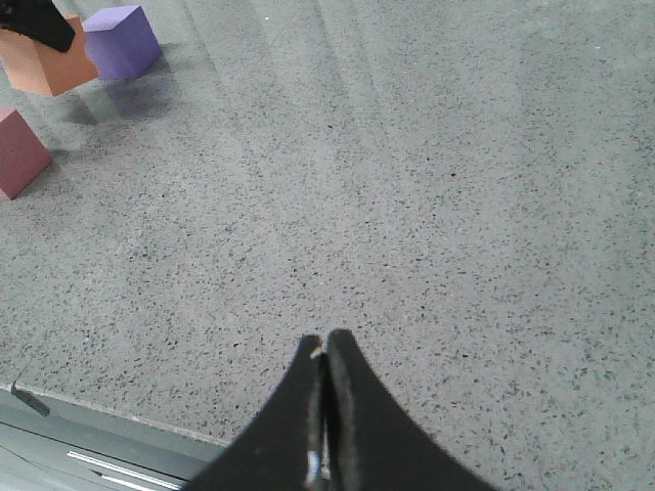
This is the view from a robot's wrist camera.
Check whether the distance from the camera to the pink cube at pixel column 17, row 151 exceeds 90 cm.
No
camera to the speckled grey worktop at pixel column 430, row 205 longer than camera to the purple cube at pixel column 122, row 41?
No
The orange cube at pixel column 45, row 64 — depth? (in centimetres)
About 47.9 cm
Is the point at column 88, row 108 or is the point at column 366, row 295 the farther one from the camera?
The point at column 88, row 108
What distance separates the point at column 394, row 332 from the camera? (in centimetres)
About 28.3 cm
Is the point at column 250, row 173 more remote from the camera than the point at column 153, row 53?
No
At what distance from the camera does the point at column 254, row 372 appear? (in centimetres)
About 28.5 cm
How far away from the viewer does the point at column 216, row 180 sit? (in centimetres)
About 42.0 cm
